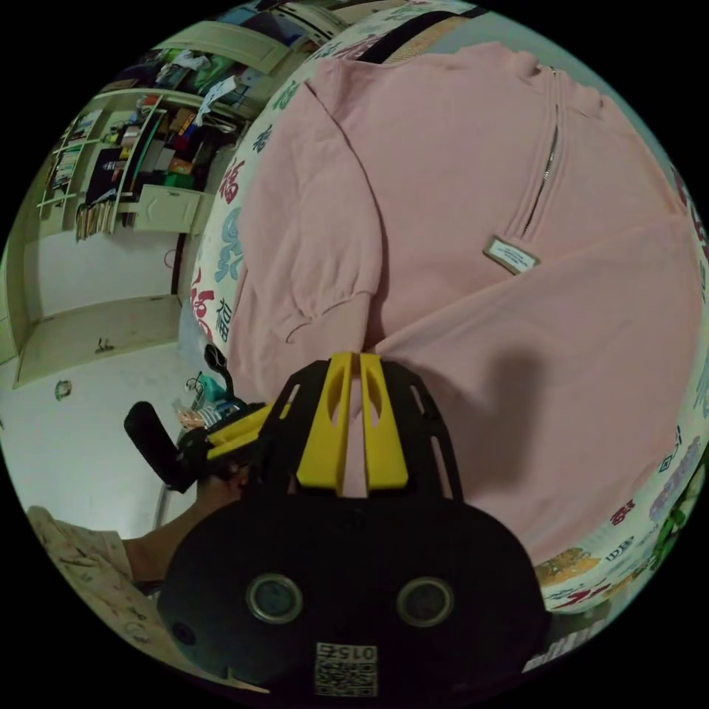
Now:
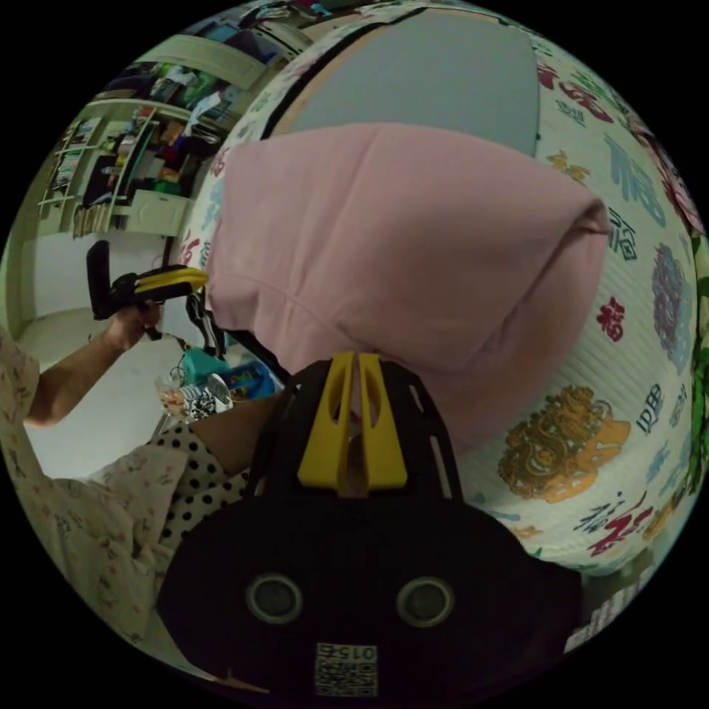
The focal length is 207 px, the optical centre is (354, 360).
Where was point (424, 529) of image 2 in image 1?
on the gripper
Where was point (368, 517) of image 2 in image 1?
on the gripper
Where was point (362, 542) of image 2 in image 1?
on the gripper
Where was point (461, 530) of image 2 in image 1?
on the gripper
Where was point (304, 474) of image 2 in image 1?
on the gripper
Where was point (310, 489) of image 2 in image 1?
on the gripper
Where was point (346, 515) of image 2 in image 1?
on the gripper
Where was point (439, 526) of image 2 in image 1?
on the gripper
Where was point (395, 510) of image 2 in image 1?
on the gripper
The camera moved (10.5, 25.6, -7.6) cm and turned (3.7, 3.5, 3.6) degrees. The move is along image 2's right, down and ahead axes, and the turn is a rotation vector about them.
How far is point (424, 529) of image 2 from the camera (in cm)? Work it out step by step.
Same point in image 1: it moves with the camera, so can't triangulate
Depth by eye ~ 4.1 cm
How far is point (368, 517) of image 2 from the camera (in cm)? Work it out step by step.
Same point in image 1: it moves with the camera, so can't triangulate
Depth by eye ~ 4.5 cm
